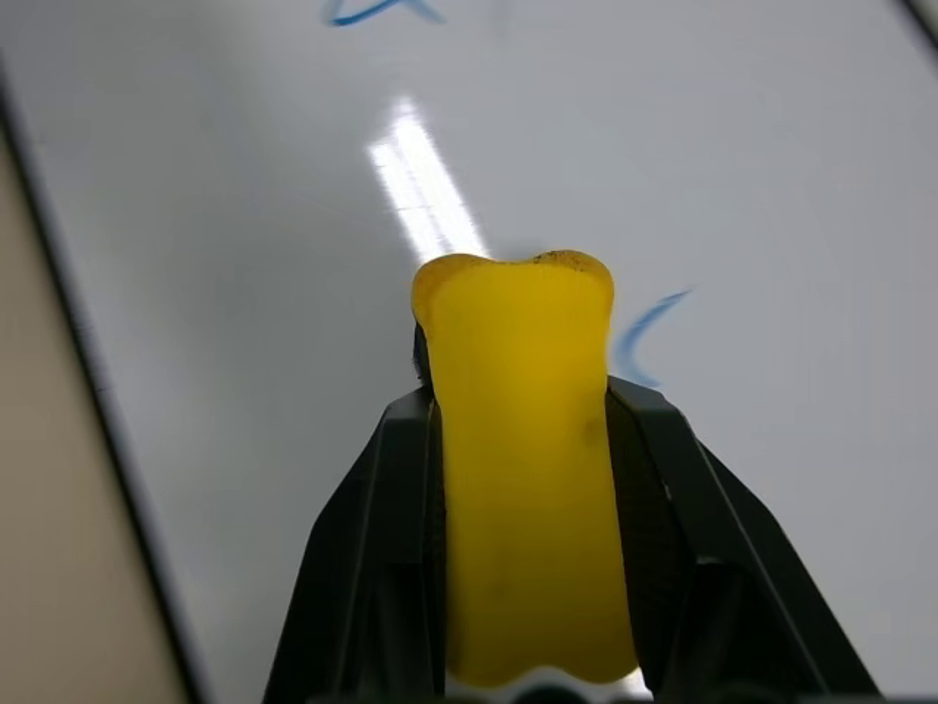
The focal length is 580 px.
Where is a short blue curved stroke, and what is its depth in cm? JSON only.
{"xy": [629, 345], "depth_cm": 11.8}
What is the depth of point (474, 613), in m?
0.076
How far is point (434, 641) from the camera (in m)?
0.065
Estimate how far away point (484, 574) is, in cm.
7.7
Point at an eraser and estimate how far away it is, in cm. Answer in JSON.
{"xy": [529, 484], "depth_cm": 8.0}
